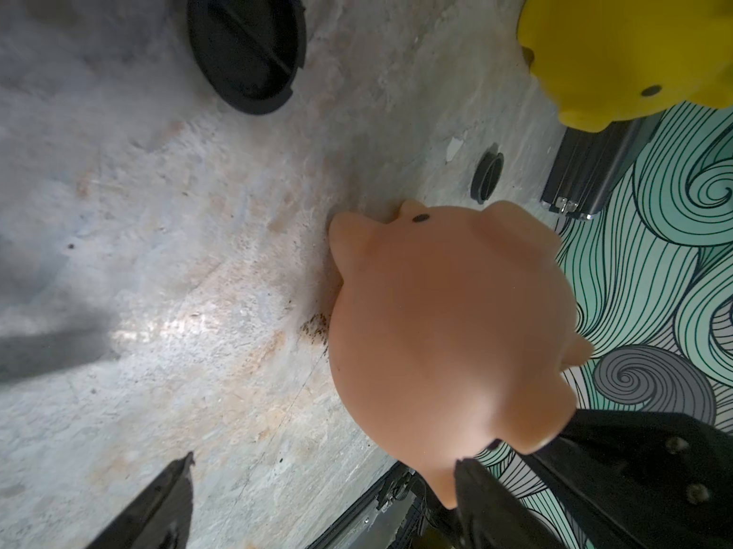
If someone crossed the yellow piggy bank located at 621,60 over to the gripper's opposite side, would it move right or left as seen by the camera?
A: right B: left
B
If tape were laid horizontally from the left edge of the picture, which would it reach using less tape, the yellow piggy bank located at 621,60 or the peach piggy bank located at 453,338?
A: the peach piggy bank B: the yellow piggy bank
A
